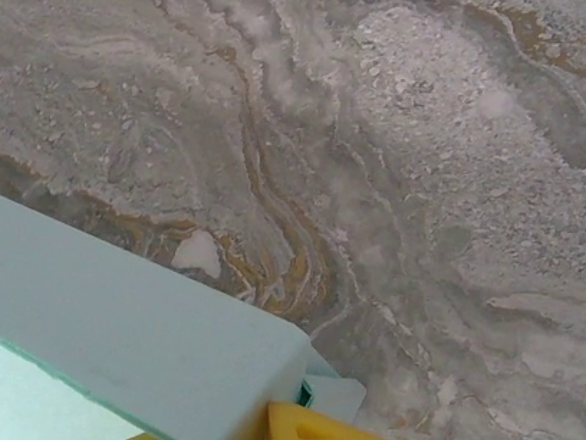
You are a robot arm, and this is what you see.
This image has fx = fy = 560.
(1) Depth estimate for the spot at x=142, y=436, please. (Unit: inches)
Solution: 3.1 inches
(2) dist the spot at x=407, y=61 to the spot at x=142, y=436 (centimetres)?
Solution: 19.0 centimetres
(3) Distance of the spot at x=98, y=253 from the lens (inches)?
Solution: 4.8 inches
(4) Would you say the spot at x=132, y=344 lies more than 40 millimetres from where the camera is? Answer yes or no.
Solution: yes
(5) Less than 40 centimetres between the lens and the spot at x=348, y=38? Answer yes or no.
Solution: yes
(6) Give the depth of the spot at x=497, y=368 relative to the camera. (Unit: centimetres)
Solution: 19.2 centimetres
